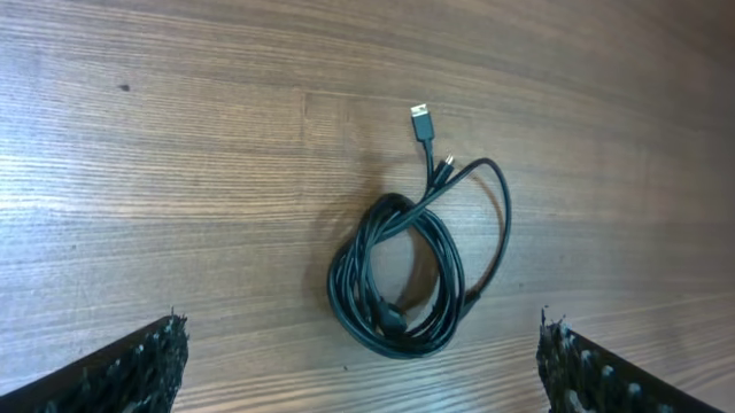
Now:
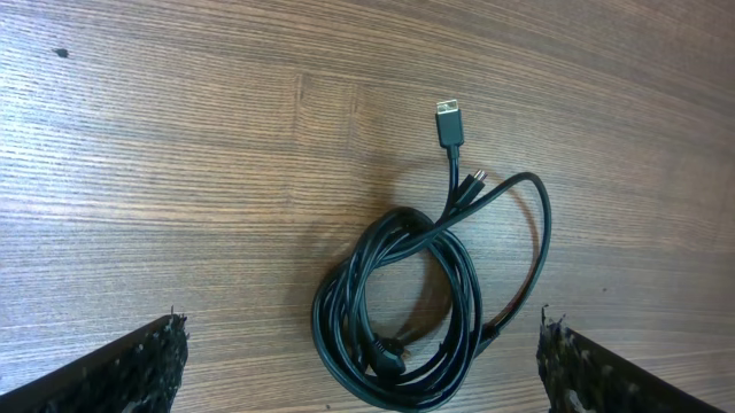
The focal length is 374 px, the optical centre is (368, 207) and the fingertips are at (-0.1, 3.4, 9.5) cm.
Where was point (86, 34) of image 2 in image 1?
[142, 73]
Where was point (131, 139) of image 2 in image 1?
[178, 150]
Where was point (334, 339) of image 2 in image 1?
[348, 302]
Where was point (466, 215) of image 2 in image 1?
[442, 192]
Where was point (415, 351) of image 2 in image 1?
[412, 315]
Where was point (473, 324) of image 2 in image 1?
[458, 287]
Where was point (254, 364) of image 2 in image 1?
[283, 332]
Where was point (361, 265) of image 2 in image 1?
[365, 239]
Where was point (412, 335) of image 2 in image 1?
[409, 303]
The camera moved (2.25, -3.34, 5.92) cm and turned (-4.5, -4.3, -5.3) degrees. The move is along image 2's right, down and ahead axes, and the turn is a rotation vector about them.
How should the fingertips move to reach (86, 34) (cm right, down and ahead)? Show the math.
In image 1: (142, 73)
Lens distortion: small
Corrected for the turn = (142, 73) rotated by (4.5, 4.3, 5.3) degrees = (186, 26)
Parallax in x = 186 - 86 = 100 px
Pixels from centre = 186 - 368 = -182 px
Depth = (focal length * move right - pixels from centre * move ahead) / parallax = (374 * 2.25 - (-182) * 5.92) / 100 = (841.5 - (-1077.44)) / 100 = 1918.94 / 100 = 19.2 cm
Right of the camera ~ -14.7 cm
Down from the camera ~ -9.0 cm
From the fingertips = (right, down, depth) - fingertips = (-14.7, -9.0, 19.2) - (-0.1, 3.4, 9.5) = (-14.6, -12.4, 9.7) cm
If I closed now, would that point be between the fingertips? no
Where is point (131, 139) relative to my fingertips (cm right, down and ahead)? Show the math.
In image 1: (178, 150)
Lens distortion: small
Corrected for the turn = (178, 150) rotated by (4.5, 4.3, 5.3) degrees = (216, 106)
Parallax in x = 216 - 131 = 85 px
Pixels from centre = 216 - 368 = -152 px
Depth = (focal length * move right - pixels from centre * move ahead) / parallax = (374 * 2.25 - (-152) * 5.92) / 85 = (841.5 - (-899.84)) / 85 = 1741.34 / 85 = 20.5 cm
Right of the camera = (x - centre x) * depth / focal length = (131 - 368) * 20.5 / 374 = -13.0 cm
Down from the camera = (y - centre y) * depth / focal length = (139 - 207) * 20.5 / 374 = -3.7 cm
From the fingertips = (right, down, depth) - fingertips = (-13.0, -3.7, 20.5) - (-0.1, 3.4, 9.5) = (-12.9, -7.1, 11.0) cm
If I closed now, would that point be between the fingertips? no
